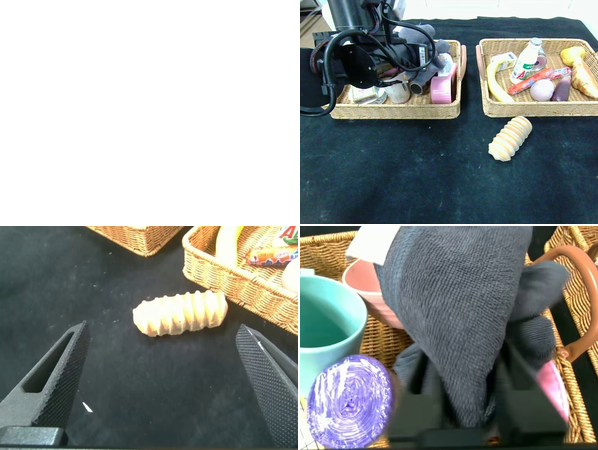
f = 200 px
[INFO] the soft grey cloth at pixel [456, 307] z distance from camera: 3.4 inches.
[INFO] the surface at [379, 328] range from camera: 11.2 inches.
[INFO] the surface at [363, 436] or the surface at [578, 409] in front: The surface at [363, 436].
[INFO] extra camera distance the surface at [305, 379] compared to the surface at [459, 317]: 2.8 inches.
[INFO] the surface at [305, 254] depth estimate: 11.0 inches.
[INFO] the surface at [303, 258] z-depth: 11.1 inches.
